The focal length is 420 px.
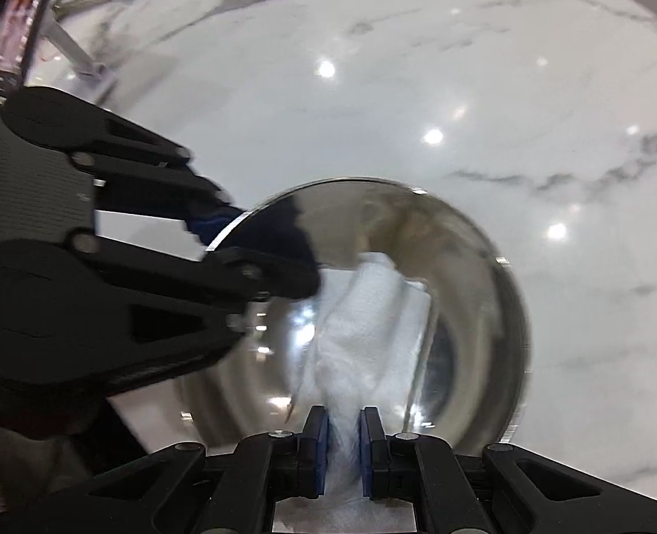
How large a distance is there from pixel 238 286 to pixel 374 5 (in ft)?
0.92

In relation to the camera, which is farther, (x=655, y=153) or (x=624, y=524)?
(x=655, y=153)

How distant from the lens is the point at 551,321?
0.653 feet

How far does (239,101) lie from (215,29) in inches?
3.98

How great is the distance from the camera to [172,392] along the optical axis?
0.701 ft

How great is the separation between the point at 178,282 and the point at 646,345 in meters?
0.23

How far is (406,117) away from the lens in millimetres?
253

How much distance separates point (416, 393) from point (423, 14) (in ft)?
0.95

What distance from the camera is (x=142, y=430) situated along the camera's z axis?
0.685 feet

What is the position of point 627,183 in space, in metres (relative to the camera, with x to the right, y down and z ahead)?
(0.188, -0.059, 0.221)

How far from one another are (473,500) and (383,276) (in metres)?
0.10

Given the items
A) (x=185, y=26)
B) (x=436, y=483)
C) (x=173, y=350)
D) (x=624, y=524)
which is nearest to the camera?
(x=624, y=524)

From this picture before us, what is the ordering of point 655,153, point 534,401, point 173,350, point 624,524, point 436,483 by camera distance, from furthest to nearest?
point 655,153
point 534,401
point 173,350
point 436,483
point 624,524

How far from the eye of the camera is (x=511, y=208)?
0.22 metres

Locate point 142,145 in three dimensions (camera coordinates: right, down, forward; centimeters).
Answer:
(-7.1, -4.8, 14.9)

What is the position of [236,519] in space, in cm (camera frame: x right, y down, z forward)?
(-1.5, 3.9, 5.7)

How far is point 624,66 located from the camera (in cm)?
25.7

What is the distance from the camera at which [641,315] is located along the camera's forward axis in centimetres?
19.2

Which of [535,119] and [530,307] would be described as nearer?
[530,307]

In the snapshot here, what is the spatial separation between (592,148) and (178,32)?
338 mm

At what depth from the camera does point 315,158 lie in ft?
0.82

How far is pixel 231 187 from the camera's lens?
250 millimetres

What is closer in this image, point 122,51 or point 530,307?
point 530,307
